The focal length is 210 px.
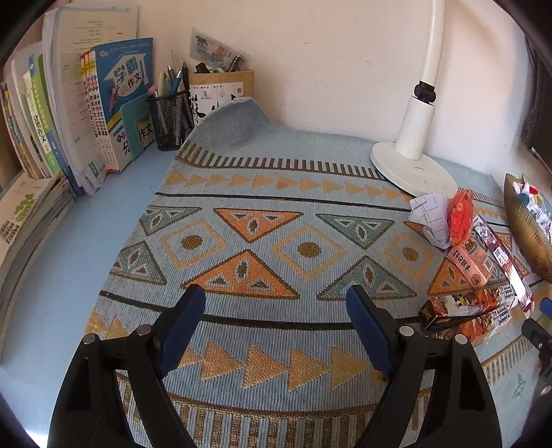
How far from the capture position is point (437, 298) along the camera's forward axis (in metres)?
0.119

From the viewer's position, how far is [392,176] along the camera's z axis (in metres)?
0.240

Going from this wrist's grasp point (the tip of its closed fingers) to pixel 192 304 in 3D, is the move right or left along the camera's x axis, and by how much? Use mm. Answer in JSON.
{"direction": "left", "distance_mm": 38}

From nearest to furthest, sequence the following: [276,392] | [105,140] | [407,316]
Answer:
[276,392]
[407,316]
[105,140]

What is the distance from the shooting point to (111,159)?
242 millimetres

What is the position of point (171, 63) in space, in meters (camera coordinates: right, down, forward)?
(-0.180, -0.295, 0.256)

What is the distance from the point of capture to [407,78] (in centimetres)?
24.2

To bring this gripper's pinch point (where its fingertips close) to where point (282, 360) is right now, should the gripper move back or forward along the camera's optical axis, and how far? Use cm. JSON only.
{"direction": "back", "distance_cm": 1.8}

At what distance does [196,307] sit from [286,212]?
0.132m

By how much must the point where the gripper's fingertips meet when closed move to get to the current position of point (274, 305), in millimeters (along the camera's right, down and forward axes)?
(1, 17, 9)

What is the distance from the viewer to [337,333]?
0.410 ft

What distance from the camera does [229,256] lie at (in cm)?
16.7

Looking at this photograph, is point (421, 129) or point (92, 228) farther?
point (421, 129)

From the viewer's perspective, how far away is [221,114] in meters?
0.241

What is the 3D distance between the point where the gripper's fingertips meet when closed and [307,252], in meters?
0.052

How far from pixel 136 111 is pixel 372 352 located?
1.364ft

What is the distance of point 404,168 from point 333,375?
27.6cm

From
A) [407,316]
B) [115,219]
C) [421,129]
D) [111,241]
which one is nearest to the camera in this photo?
[407,316]

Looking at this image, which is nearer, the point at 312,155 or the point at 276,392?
the point at 276,392

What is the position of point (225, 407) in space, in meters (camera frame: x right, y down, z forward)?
(-0.028, 0.104, 0.089)

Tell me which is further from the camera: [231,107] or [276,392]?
[231,107]

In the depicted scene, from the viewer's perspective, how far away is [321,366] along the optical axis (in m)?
0.109

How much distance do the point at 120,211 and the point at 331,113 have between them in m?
0.356

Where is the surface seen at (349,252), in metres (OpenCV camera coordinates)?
(0.064, 0.019, 0.172)

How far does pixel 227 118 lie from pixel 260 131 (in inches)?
2.85

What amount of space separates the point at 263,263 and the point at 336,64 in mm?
327

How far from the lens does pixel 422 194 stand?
220 mm
